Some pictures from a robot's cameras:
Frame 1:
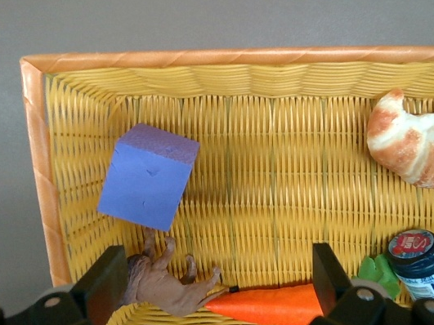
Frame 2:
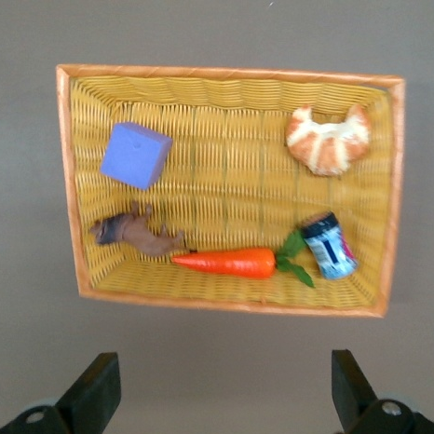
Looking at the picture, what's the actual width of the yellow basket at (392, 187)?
39.7 centimeters or so.

